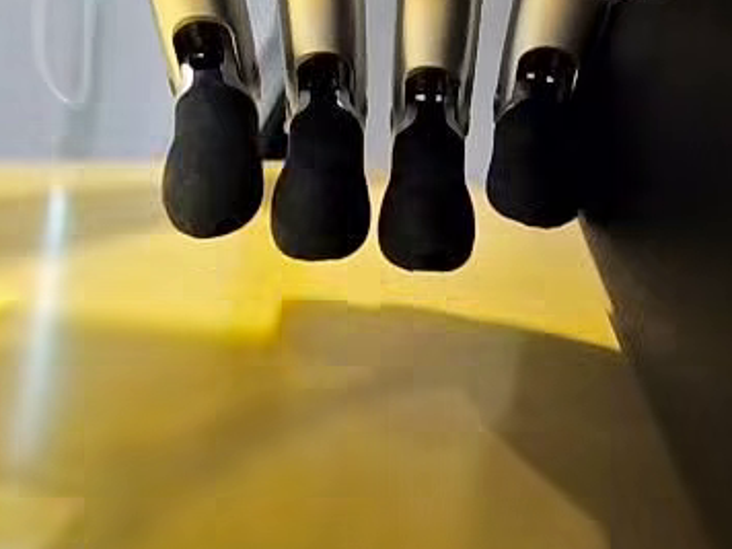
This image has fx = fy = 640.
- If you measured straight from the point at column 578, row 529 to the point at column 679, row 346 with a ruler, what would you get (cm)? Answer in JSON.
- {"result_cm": 5.9}
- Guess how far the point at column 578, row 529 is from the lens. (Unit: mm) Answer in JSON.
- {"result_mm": 129}
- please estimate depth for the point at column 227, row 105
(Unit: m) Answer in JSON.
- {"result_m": 0.117}
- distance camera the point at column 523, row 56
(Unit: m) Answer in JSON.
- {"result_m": 0.111}
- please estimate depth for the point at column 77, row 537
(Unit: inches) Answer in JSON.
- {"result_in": 5.0}
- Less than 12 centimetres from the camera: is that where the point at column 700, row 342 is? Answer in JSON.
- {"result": true}
